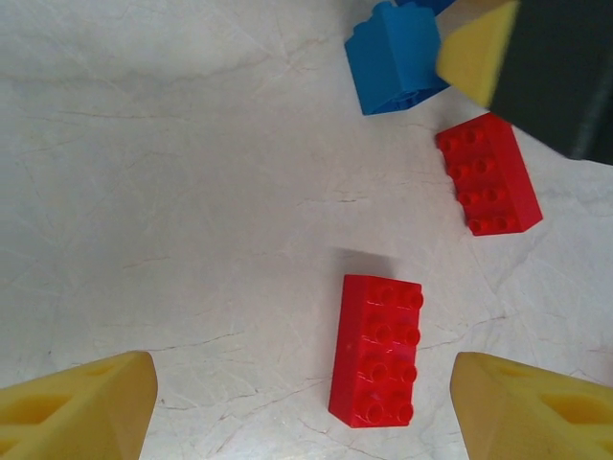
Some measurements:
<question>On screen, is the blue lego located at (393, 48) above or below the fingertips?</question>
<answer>above</answer>
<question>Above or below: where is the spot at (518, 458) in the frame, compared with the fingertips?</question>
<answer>below</answer>
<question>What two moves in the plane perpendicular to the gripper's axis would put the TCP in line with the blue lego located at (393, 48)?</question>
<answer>right: 0.040 m, up: 0.072 m</answer>
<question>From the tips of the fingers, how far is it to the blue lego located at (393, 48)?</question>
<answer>0.141 m</answer>
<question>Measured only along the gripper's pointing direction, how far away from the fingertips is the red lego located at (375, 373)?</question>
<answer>0.049 m</answer>
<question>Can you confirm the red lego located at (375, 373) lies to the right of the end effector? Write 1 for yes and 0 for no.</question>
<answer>1</answer>
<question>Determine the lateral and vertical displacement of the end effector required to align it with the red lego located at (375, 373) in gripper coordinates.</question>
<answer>right: 0.031 m, down: 0.052 m</answer>
